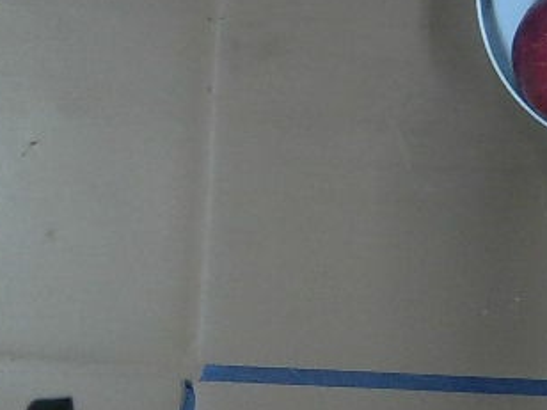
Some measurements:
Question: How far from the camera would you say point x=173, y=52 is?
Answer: 439 mm

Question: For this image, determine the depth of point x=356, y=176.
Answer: 462 mm

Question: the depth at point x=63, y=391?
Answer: 484 mm

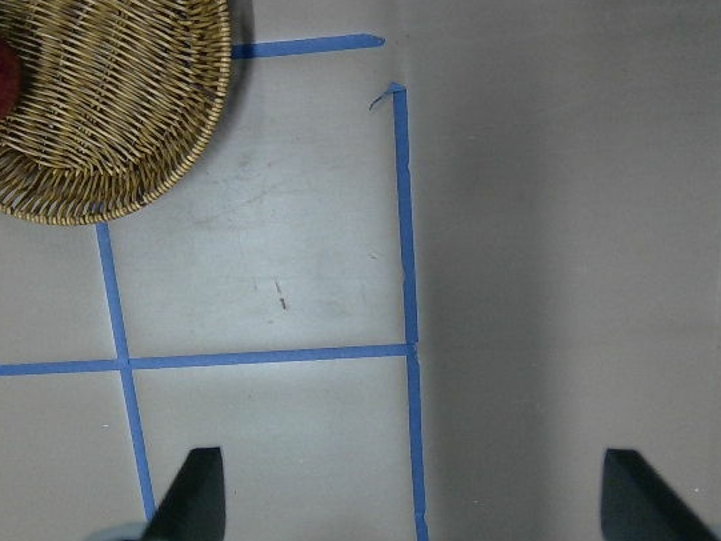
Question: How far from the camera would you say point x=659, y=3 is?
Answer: 426 mm

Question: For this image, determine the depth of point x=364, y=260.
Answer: 487 mm

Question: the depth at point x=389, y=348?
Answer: 507 mm

